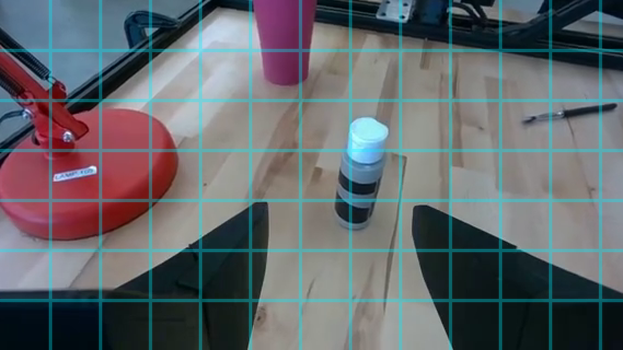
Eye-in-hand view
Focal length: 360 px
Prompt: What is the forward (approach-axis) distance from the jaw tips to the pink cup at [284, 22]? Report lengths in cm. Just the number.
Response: 33.2

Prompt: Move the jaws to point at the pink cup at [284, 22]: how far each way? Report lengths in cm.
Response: 4.0 left; 6.1 up

